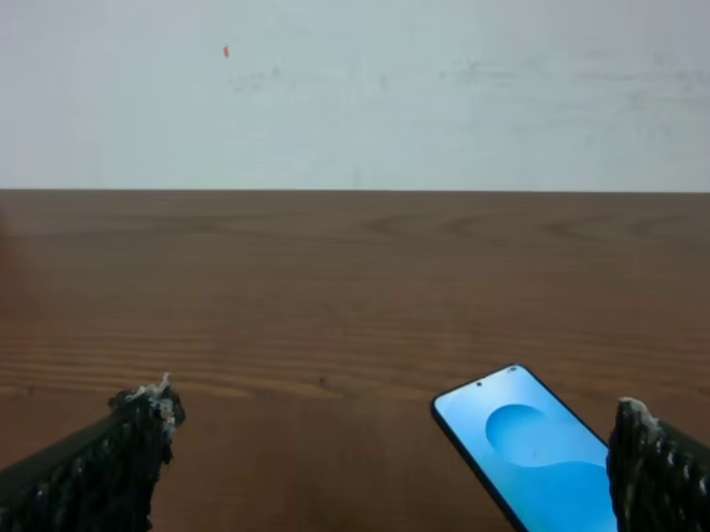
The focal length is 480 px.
How far into the scene is the surface at (x=641, y=194), counting from the camera? I need it in mm.
573
Say the depth of the surface at (x=77, y=48). I need it in mm.
573
Could you work out the distance between the surface at (x=658, y=337) and the surface at (x=77, y=48)? I need it in mm.
669
Could you estimate how far the surface at (x=545, y=76) is from the camera? I need it in mm.
530
What distance separates the surface at (x=426, y=154) from the camera? I need it in mm.
592
